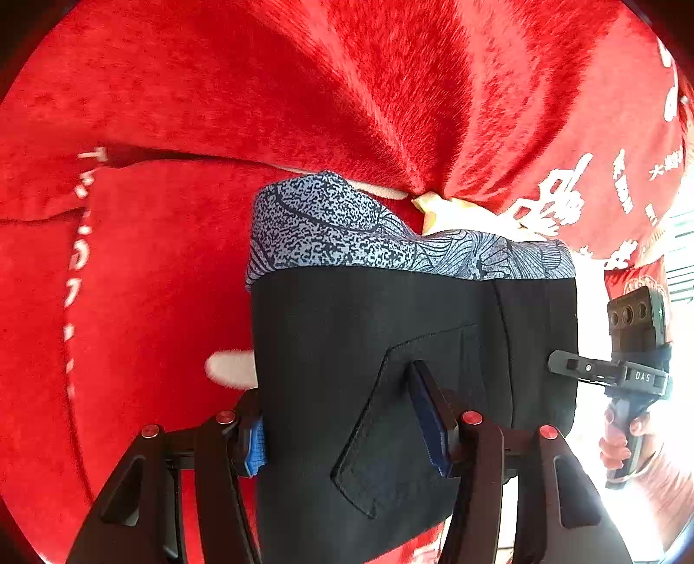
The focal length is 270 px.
Of the spot at pixel (139,207) and the blue patterned waistband at (347,230), the one in front from the camera's view is the blue patterned waistband at (347,230).
Out of the spot at pixel (249,145) and the spot at pixel (398,434), closest to the camera is the spot at pixel (398,434).
Looking through the camera, the spot at pixel (134,185) is about 17 centimetres away.
